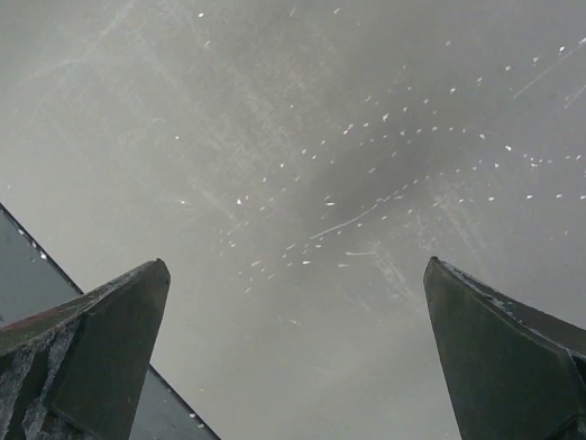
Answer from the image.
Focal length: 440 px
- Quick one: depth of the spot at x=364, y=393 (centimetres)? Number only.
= 29.7
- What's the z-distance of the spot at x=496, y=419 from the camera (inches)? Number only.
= 3.8
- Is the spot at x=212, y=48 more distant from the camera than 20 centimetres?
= Yes.
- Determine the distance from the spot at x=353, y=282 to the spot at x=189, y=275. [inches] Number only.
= 4.3
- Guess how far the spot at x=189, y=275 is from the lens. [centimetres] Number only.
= 29.7
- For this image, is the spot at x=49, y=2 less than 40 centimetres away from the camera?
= Yes.
